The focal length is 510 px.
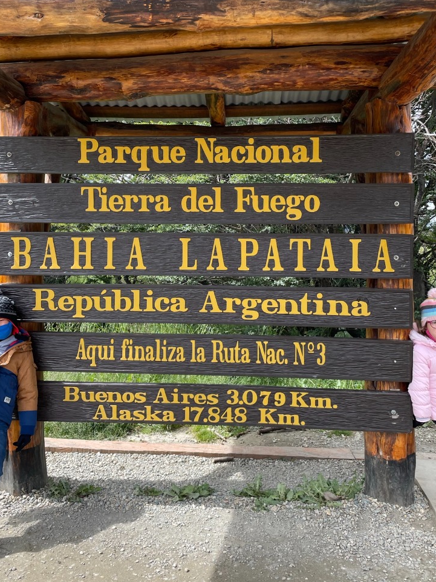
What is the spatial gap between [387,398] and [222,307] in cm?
135

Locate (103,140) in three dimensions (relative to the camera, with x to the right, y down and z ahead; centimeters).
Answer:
(-86, -112, 372)

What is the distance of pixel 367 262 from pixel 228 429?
10.3 ft

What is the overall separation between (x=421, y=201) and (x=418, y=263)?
1.60 metres

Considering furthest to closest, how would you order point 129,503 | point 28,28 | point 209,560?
1. point 129,503
2. point 209,560
3. point 28,28

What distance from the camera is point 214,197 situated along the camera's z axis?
3.69m

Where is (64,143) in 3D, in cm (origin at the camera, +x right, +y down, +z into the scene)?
(-115, -111, 376)

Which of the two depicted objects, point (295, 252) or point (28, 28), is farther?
point (295, 252)

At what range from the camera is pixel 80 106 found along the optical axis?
4.94 m

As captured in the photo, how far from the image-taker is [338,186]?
142 inches

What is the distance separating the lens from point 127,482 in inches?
175

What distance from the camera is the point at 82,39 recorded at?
334 cm

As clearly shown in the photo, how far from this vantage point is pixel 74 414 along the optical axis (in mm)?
3966

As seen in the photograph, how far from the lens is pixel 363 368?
146 inches

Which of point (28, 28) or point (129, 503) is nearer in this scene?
point (28, 28)

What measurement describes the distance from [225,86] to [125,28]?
97cm

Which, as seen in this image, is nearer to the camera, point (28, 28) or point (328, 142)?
point (28, 28)

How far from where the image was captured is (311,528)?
3696mm

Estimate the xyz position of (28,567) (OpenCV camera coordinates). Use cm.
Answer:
(-118, 170, 329)

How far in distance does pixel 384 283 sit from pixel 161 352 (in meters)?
1.73

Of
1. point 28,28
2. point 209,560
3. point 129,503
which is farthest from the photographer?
point 129,503

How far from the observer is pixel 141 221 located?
3760 mm

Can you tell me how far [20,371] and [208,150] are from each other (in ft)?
6.90
